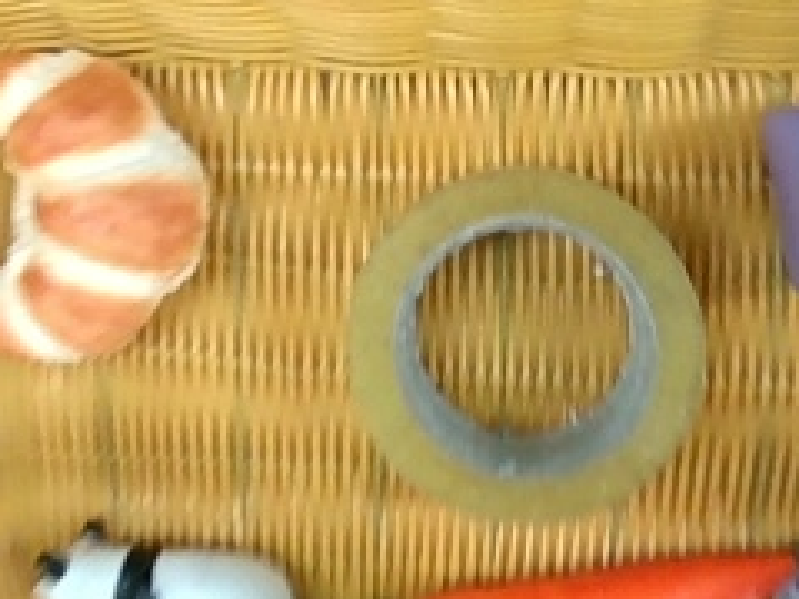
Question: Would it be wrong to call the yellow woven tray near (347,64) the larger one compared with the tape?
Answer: no

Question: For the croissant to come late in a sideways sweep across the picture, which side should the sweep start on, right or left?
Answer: right

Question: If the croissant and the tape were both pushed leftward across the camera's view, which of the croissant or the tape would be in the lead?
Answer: the croissant

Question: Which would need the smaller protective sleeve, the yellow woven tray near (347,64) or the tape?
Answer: the tape

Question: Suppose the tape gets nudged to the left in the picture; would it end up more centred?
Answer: yes

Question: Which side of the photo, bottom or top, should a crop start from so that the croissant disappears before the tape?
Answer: top

